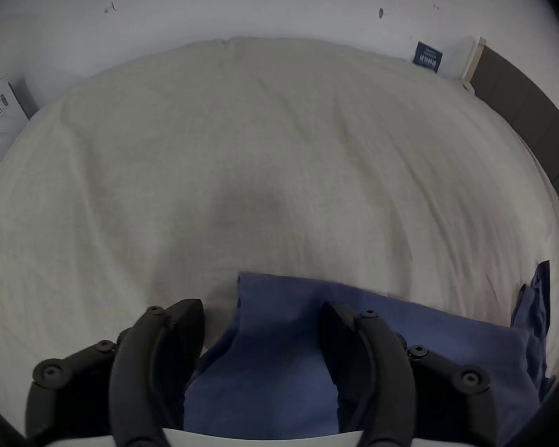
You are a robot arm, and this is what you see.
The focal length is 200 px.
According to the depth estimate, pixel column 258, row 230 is 12.8 centimetres from the camera.
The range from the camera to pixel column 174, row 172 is 14.6 centimetres.
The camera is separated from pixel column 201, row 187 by 14.0 centimetres.
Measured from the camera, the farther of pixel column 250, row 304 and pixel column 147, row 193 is pixel column 147, row 193.
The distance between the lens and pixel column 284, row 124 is 18.4 centimetres.
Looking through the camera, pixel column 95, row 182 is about 13.5 centimetres away.
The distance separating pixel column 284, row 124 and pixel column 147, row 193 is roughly 14.4 centimetres.
